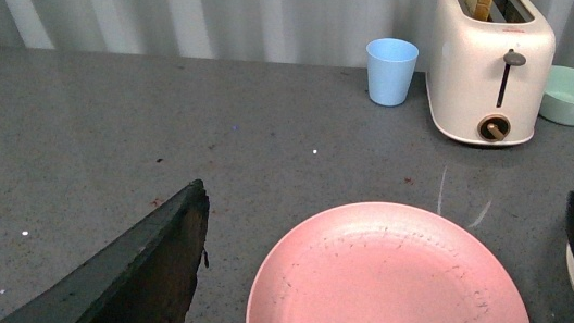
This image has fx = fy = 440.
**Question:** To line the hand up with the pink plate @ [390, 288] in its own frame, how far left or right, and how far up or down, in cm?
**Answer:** 3.2 right, 27.2 down

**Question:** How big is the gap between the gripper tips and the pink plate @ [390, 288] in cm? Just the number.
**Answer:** 32.8

